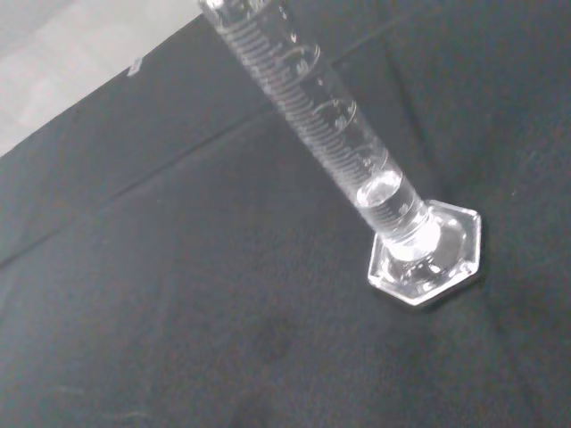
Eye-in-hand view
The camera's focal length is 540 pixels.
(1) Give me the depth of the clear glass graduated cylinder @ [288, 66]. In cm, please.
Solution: 19.4
